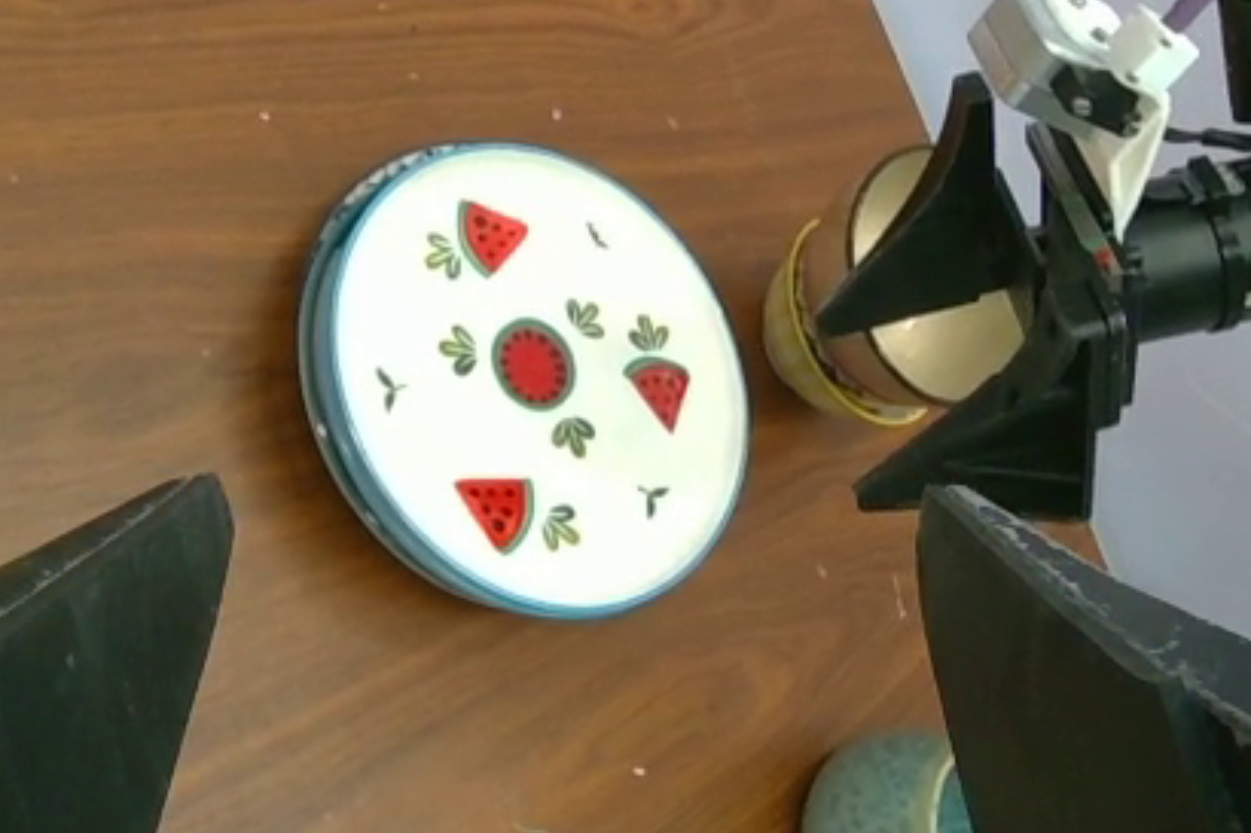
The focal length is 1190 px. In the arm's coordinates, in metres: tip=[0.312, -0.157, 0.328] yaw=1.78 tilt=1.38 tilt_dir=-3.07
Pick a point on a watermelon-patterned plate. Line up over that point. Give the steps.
Watermelon-patterned plate: pixel (523, 364)
Going straight down, the gripper lands at: (4, 768)
Error right in the picture ~ 0.159 m
Error up in the picture ~ 0.170 m
Picture right, in the arm's axes = (cos(yaw), sin(yaw)) = (cos(1.78), sin(1.78)) = (-0.208, 0.978)
Picture up, in the arm's axes = (-sin(yaw), cos(yaw)) = (-0.978, -0.208)
Move = error right * picture right + error up * picture up = 0.159 * (-0.208, 0.978) + 0.170 * (-0.978, -0.208) = (-0.199, 0.120) m
Goal = tip + move = (0.312, -0.157) + (-0.199, 0.120) = (0.113, -0.037) m
Length of the move = sqrt((-0.199)**2 + 0.120**2) = 0.232 m
Lined up to begin with (within 0.02 m)? 0.232 >= 0.02, so no
